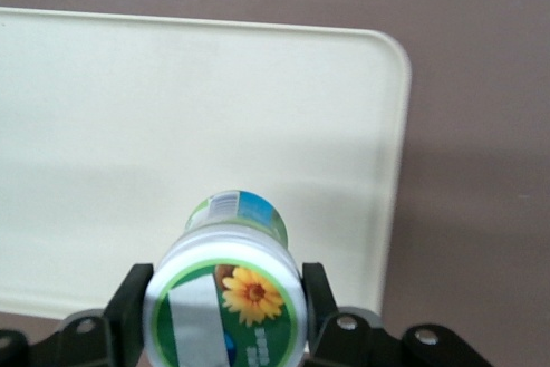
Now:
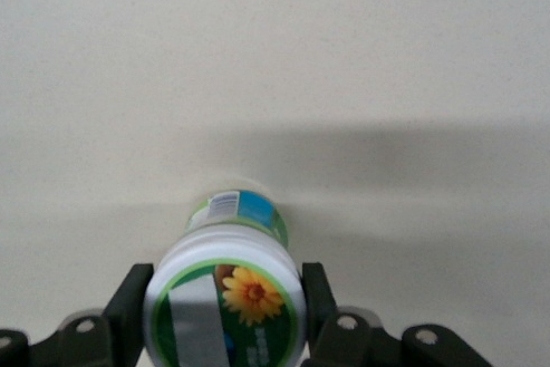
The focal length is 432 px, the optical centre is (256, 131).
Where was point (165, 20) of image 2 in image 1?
[118, 86]
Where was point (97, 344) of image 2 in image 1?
on the gripper
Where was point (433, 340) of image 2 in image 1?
on the gripper
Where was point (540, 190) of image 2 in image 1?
[329, 206]
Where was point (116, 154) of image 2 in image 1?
[84, 160]
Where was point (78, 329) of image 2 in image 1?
on the gripper
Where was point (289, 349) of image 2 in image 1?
moved
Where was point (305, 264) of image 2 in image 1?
on the gripper
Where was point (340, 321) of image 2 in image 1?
on the gripper
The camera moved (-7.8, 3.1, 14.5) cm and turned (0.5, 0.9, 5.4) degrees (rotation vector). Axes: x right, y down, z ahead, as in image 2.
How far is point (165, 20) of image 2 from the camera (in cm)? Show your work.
In image 1: (118, 86)
Lens distortion: small
Corrected for the turn = (118, 86) rotated by (-0.5, -0.9, -5.4) degrees = (107, 103)
Shift in y = 103 − 20 = 83 px
Pixels from centre = 103 − 131 = -28 px
Depth = (focal length × move down − pixels from centre × move ahead) ÷ shift = (432 × 3.1 − (-28) × 14.5) ÷ 83 = (1339.2 − (-406)) ÷ 83 = 1745.2 ÷ 83 = 21.0 cm
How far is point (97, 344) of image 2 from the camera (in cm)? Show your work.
In image 1: it moves with the camera, so can't triangulate
Depth ≈ 9.9 cm
